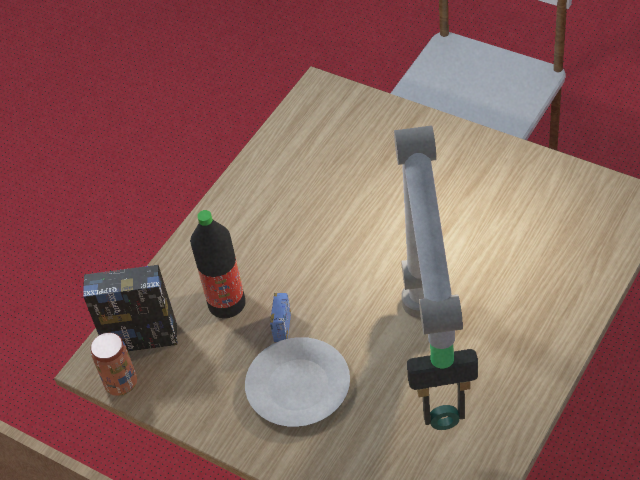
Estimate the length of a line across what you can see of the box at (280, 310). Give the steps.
Actual span ≈ 10.4 cm
Opposite edges: (280, 293), (280, 340)
Span in the image = 340 - 293 = 47 px
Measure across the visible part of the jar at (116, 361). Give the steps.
Actual span ≈ 7.4 cm
Opposite edges: (97, 370), (129, 357)
Span in the image = √((129 - 97)² + (370 - 357)²) = 35 px
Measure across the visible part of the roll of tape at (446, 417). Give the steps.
Actual span ≈ 5.7 cm
Opposite edges: (430, 417), (458, 417)
Span in the image = 458 - 430 = 28 px
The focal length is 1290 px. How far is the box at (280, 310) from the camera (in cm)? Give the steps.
Distance from the camera = focal length · actual span / span in the image = 1290 · 10.4 / 47 = 285.4 cm
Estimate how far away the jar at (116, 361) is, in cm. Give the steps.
Distance from the camera = focal length · actual span / span in the image = 1290 · 7.4 / 35 = 272.7 cm
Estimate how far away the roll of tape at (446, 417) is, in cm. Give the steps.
Distance from the camera = focal length · actual span / span in the image = 1290 · 5.7 / 28 = 262.6 cm
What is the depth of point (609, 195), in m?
3.049
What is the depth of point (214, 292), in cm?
285.6
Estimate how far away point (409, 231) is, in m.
2.630
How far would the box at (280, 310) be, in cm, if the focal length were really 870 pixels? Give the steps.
Distance from the camera = focal length · actual span / span in the image = 870 · 10.4 / 47 = 192.5 cm
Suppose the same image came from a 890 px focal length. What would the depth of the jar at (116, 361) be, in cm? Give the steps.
Distance from the camera = focal length · actual span / span in the image = 890 · 7.4 / 35 = 188.2 cm
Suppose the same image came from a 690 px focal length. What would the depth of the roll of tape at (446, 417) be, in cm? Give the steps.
Distance from the camera = focal length · actual span / span in the image = 690 · 5.7 / 28 = 140.5 cm
